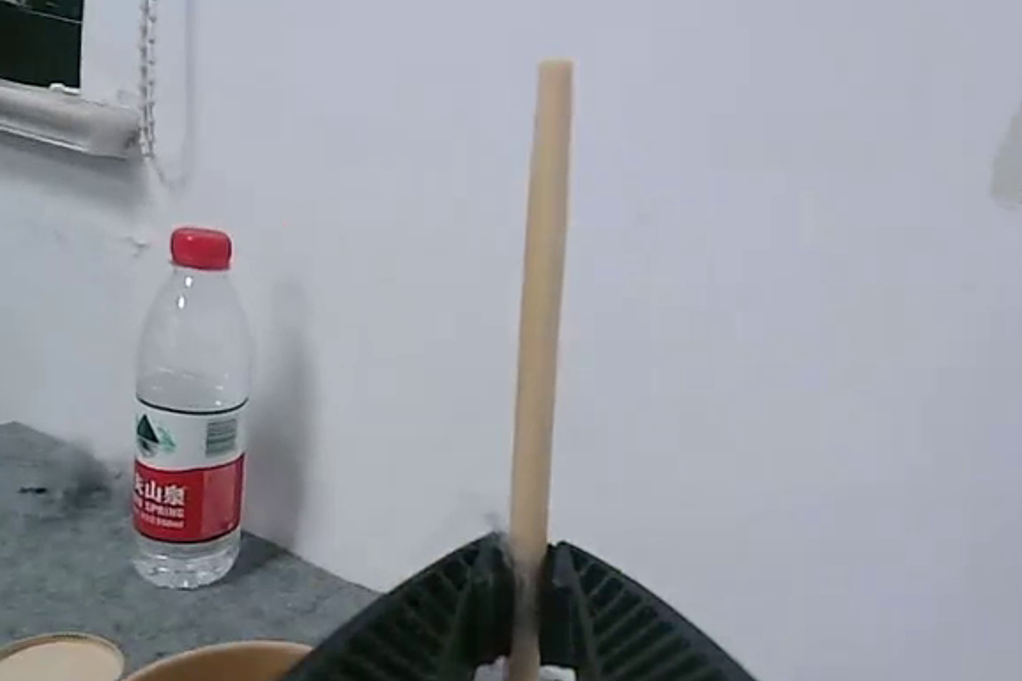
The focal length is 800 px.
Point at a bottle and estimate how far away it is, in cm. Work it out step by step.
Location: (184, 416)
Edges: (188, 588), (196, 229)
Apparent size = sqrt((196 - 188)^2 + (588 - 229)^2) = 359 px
Physical size: about 22.4 cm
Distance from the camera = focal length * physical size / apparent size = 800 * 22.4 / 359 = 49.9 cm
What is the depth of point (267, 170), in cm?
51.2
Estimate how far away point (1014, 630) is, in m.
0.394
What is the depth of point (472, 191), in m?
0.462
